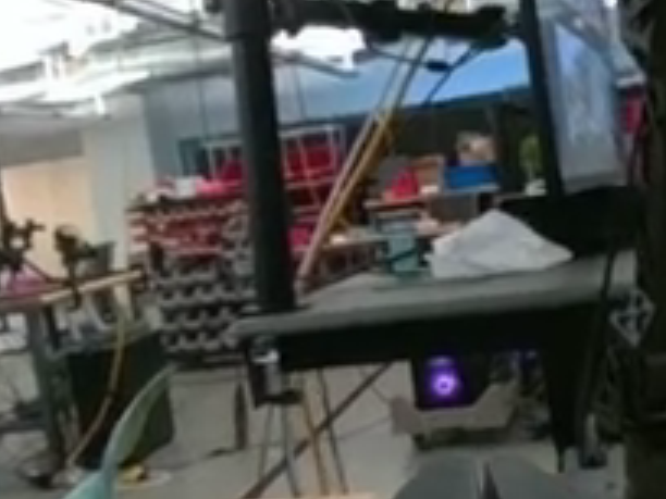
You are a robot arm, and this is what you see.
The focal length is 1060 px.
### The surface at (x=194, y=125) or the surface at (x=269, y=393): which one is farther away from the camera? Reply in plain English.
The surface at (x=194, y=125) is farther.

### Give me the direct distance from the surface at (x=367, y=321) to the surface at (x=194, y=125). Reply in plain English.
Somewhere around 414 cm.

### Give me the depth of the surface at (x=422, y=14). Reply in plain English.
Roughly 134 cm.

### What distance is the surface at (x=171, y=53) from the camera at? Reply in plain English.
About 521 cm.

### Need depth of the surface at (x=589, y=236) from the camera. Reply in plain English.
Close to 127 cm.

